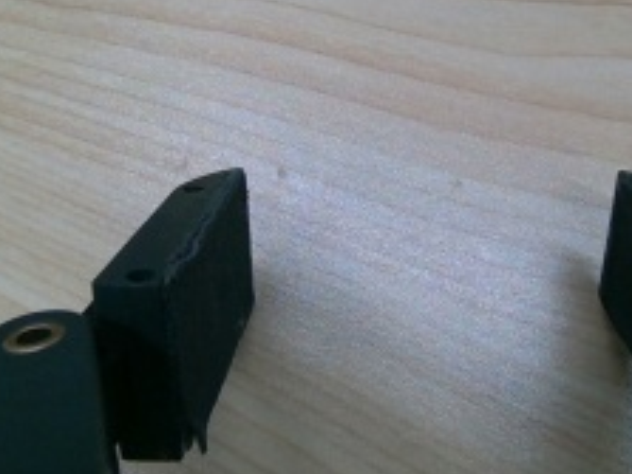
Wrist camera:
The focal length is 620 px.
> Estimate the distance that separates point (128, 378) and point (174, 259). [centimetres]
1.4 centimetres
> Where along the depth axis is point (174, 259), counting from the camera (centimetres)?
7.0 centimetres
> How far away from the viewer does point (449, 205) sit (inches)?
4.4 inches
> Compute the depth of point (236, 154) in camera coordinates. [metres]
0.121 metres
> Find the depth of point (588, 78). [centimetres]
12.2 centimetres
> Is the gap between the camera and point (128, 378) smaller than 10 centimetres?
yes
